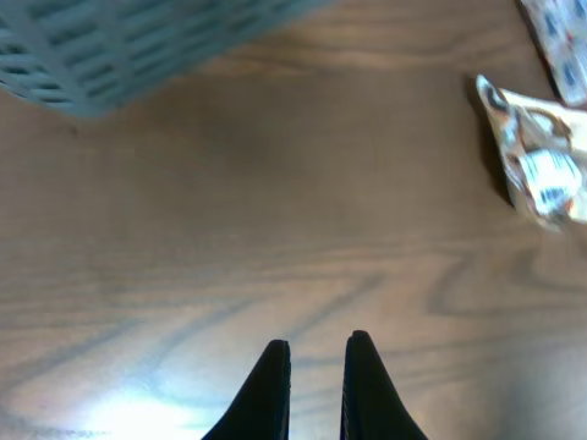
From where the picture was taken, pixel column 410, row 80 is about 0.366 m away.
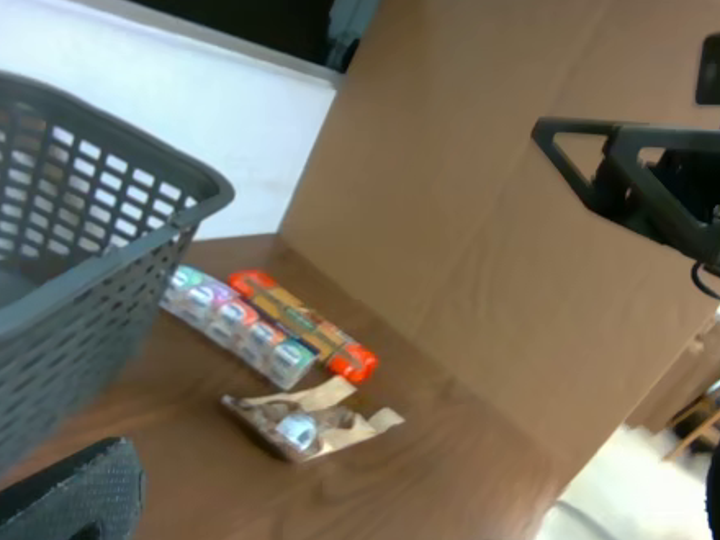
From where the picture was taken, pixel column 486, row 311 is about 1.010 m away.
